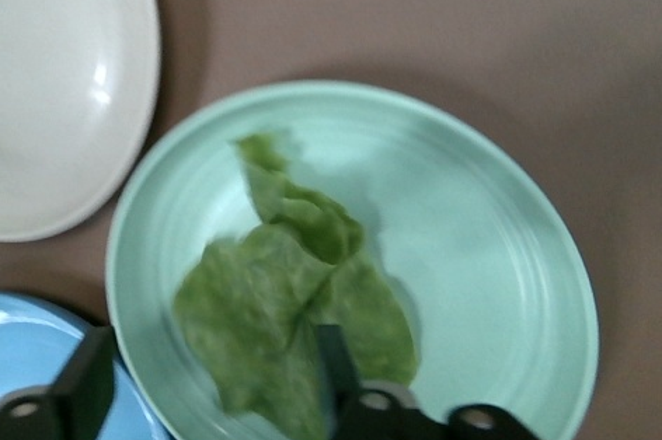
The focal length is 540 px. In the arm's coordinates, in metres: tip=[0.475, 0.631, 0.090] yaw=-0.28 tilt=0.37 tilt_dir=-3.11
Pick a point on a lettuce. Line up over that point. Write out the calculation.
Lettuce: at (289, 301)
Where the gripper would land: (275, 263)
Error right in the picture ≈ 0.006 m
Error up in the picture ≈ -0.015 m
Picture right, in the arm's axes = (cos(yaw), sin(yaw)) = (cos(-0.28), sin(-0.28)) = (0.961, -0.276)
Picture up, in the arm's axes = (-sin(yaw), cos(yaw)) = (0.276, 0.961)
Move = error right * picture right + error up * picture up = 0.006 * (0.961, -0.276) + (-0.015) * (0.276, 0.961) = (0.002, -0.016) m
Goal = tip + move = (0.475, 0.631) + (0.002, -0.016) = (0.477, 0.615) m
Distance to move = sqrt(0.002^2 + (-0.016)^2) = 0.016 m
Lined up before the move (within 0.02 m)? 0.016 < 0.02, so yes
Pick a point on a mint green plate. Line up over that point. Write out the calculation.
Mint green plate: at (501, 259)
Where the gripper would land: (275, 263)
Error right in the picture ≈ 0.085 m
Error up in the picture ≈ 0.005 m
Picture right, in the arm's axes = (cos(yaw), sin(yaw)) = (cos(-0.28), sin(-0.28)) = (0.961, -0.276)
Picture up, in the arm's axes = (-sin(yaw), cos(yaw)) = (0.276, 0.961)
Move = error right * picture right + error up * picture up = 0.085 * (0.961, -0.276) + 0.005 * (0.276, 0.961) = (0.083, -0.019) m
Goal = tip + move = (0.475, 0.631) + (0.083, -0.019) = (0.558, 0.612) m
Distance to move = sqrt(0.083^2 + (-0.019)^2) = 0.085 m
Lined up before the move (within 0.02 m)? 0.085 >= 0.02, so no
